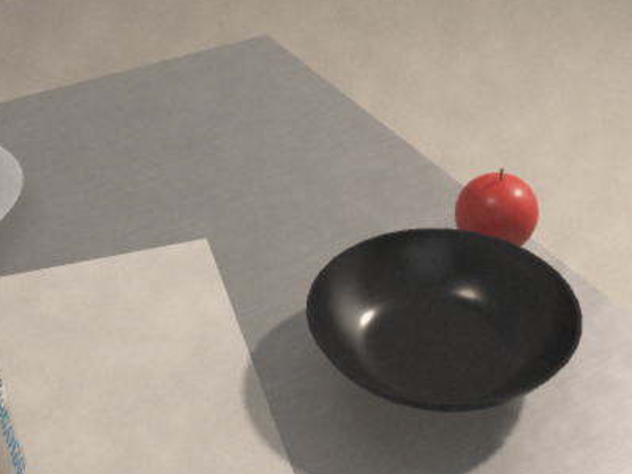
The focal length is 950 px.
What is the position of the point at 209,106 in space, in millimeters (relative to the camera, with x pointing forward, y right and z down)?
(889, -98, -119)

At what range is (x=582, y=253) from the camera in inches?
83.59

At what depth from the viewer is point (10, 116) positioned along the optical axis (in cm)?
88.1

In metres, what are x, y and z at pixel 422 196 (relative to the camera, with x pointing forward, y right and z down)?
(0.761, 0.085, -0.032)

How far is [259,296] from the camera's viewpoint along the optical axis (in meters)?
0.664

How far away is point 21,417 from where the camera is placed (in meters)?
0.571

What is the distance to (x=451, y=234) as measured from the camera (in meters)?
0.654

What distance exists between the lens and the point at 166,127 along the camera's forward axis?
2.820ft

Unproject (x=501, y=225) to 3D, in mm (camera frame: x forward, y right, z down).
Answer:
(664, 129, -8)

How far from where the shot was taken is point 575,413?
22.33 inches

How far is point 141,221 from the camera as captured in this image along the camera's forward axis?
0.740 metres

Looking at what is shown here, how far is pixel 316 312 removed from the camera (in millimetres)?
597
